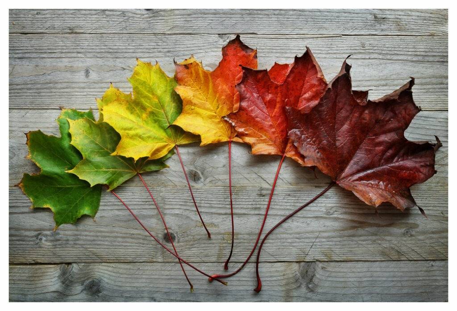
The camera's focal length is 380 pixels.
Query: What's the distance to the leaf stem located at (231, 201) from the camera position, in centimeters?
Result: Roughly 41.2 centimeters from the viewpoint.
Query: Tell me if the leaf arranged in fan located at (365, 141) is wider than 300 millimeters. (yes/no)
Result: no
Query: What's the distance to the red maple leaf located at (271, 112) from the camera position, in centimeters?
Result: It's roughly 39.7 centimeters from the lens.
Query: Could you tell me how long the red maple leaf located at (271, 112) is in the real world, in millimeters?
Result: Around 249 millimeters, longest side.
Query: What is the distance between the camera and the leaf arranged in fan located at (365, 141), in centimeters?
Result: Somewhere near 39.3 centimeters.
